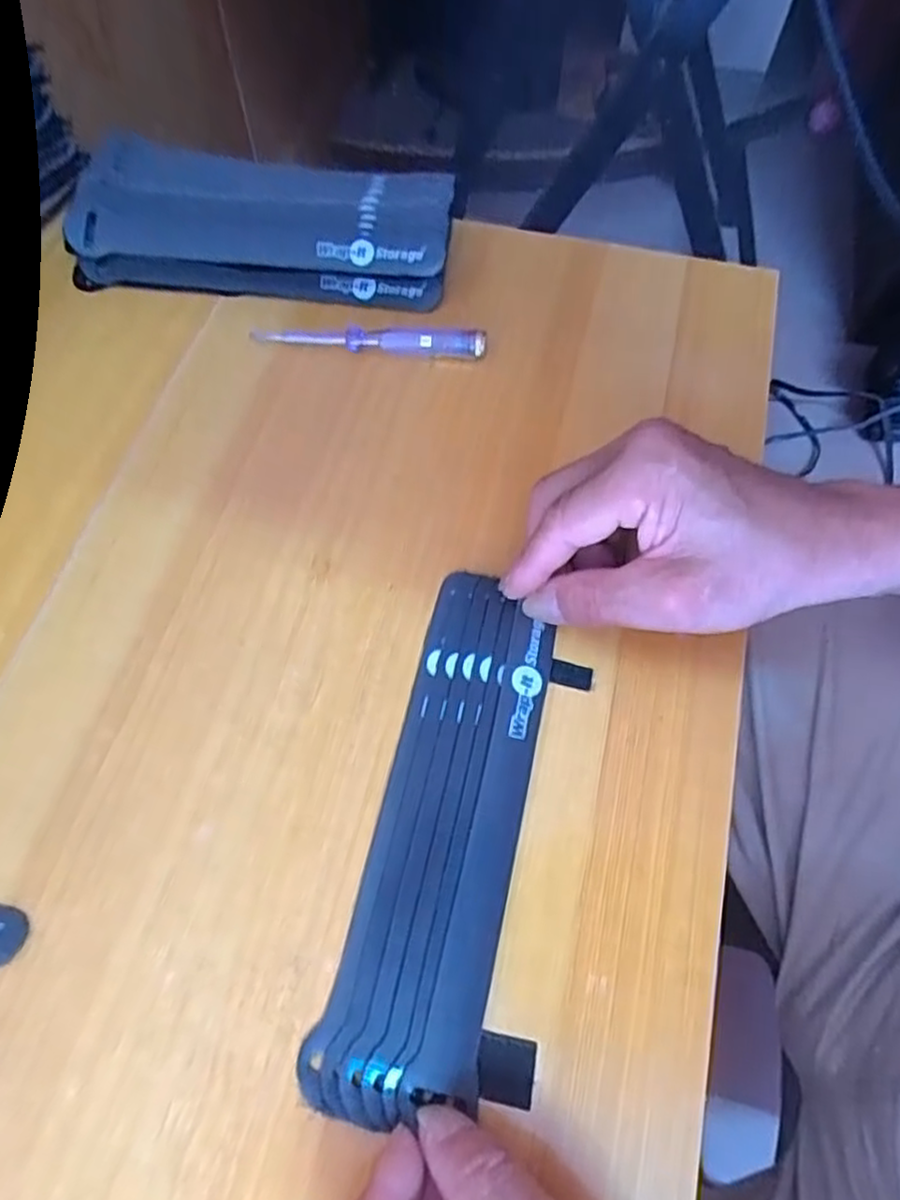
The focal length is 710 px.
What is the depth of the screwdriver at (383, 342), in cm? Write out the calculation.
Edges: (252, 334), (486, 345)
Physical size across the line of sight ≈ 12.2 cm
Size in the image = √((486 − 252)² + (345 − 334)²) = 234 px
Distance from the camera = focal length × physical size / size in the image = 710 × 12.2 / 234 = 37.0 cm
